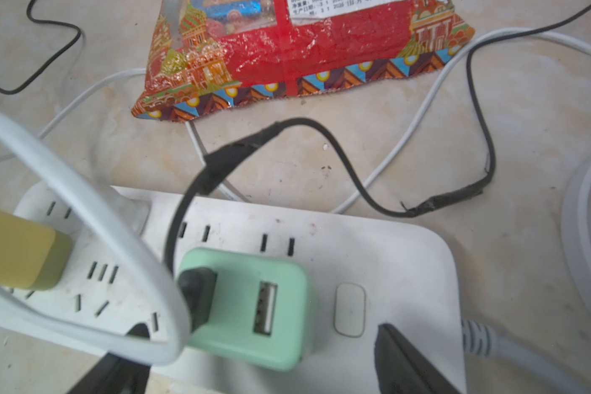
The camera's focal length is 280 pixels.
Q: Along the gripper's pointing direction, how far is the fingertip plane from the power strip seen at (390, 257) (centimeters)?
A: Roughly 2.4 centimeters
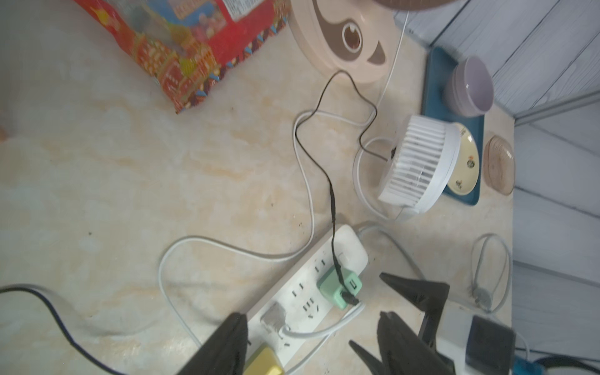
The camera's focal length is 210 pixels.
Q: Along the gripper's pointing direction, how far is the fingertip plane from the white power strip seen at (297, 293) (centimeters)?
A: Roughly 12.6 centimeters
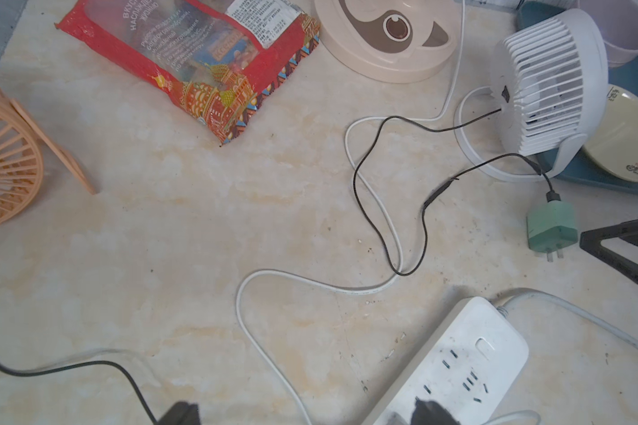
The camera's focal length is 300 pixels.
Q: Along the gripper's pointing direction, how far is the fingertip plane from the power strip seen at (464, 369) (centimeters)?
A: Roughly 13.7 centimeters
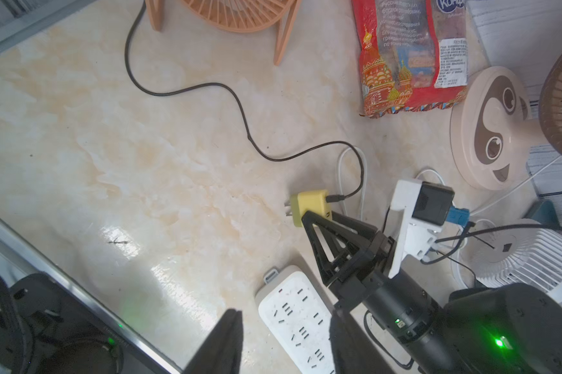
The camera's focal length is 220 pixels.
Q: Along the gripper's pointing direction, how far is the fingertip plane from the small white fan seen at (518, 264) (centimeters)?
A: Roughly 18.0 centimeters
